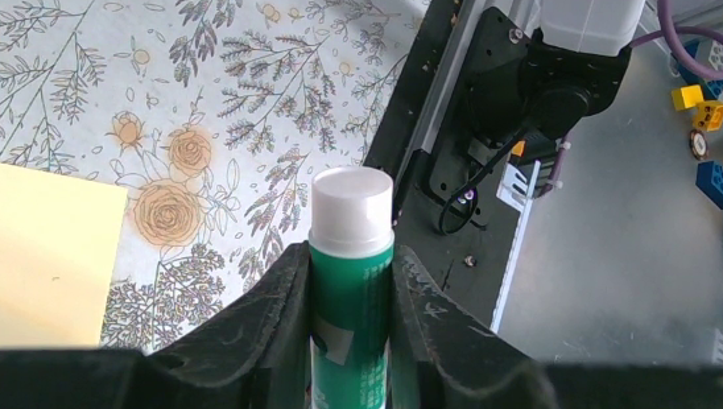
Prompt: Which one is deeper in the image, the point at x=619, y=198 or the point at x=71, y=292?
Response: The point at x=619, y=198

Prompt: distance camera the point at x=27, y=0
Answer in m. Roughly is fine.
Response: Around 0.31 meters

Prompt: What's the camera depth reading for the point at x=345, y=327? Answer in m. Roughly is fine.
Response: Around 0.13 meters

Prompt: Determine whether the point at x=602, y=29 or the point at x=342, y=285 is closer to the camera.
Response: The point at x=342, y=285

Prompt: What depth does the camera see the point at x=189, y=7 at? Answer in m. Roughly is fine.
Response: Around 0.36 meters

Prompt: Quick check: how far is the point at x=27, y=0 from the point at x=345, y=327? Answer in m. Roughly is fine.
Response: Around 0.30 meters

